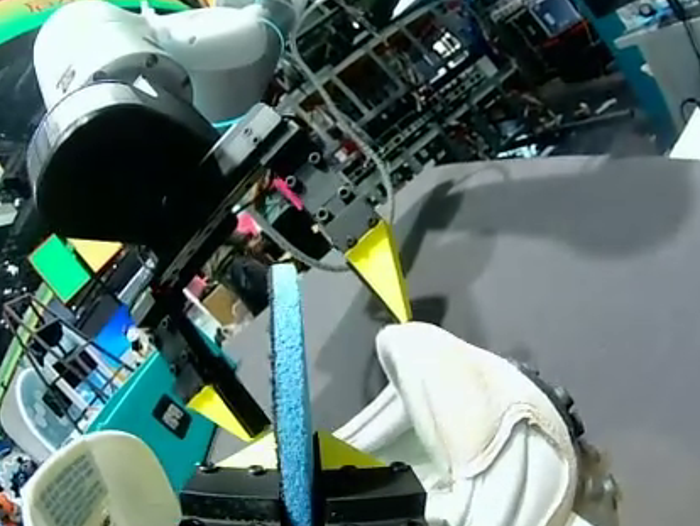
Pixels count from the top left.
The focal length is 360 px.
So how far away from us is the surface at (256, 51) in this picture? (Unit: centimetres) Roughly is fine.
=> 27 centimetres
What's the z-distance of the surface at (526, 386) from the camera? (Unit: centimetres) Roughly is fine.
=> 9 centimetres
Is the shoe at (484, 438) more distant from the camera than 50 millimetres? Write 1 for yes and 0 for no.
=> 1
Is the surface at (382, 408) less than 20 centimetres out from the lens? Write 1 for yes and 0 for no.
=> 1
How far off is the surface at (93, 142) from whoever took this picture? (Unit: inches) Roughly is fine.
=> 4 inches
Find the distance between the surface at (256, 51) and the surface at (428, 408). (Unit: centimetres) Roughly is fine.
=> 31 centimetres
